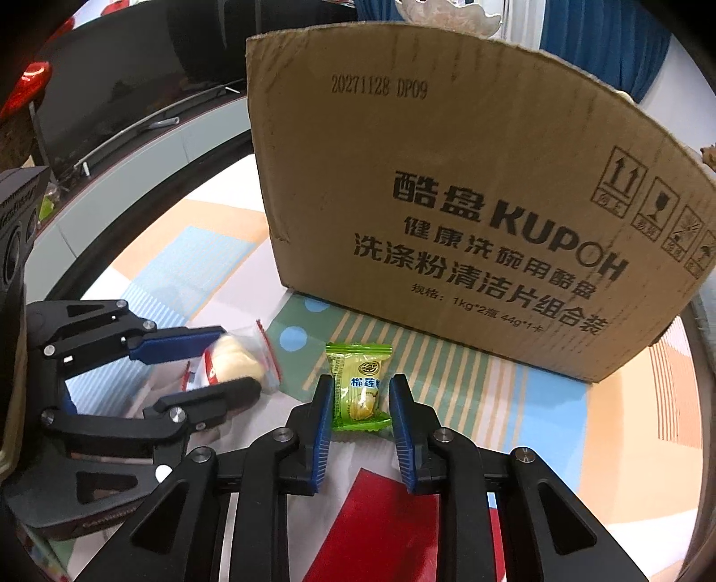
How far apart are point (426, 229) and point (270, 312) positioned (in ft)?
0.378

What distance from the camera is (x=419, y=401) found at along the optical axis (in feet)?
0.461

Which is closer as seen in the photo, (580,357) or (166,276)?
(580,357)

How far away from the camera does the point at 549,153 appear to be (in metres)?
0.062

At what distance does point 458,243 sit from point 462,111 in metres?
0.053

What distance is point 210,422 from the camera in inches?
3.96

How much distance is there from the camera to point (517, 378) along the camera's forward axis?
0.484 ft

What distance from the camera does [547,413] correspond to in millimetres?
132

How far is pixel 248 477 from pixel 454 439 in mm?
61

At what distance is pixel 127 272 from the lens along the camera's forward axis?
199mm

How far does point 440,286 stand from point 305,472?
0.098 meters

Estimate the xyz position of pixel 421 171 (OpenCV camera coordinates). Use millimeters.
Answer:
(21, -48, 87)

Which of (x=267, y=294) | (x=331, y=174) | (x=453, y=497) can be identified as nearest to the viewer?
(x=453, y=497)

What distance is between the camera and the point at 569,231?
78mm

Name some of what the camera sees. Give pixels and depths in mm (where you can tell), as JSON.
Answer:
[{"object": "clear packet", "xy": [235, 361]}, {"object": "green wrapped snack", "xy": [359, 387], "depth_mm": 118}]

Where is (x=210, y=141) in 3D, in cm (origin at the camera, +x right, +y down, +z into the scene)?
(-71.8, -78.8, 98.3)

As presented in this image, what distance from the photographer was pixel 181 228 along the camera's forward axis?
0.237 metres
